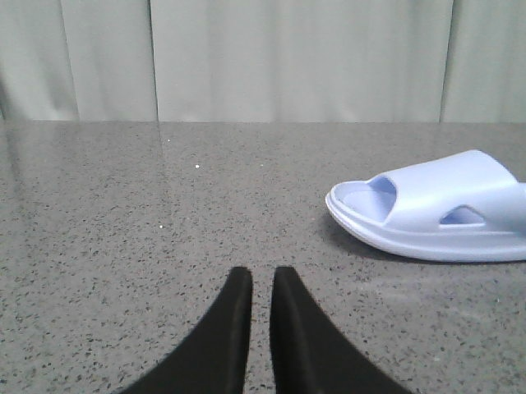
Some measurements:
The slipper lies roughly 7.9 inches from the fingertips.
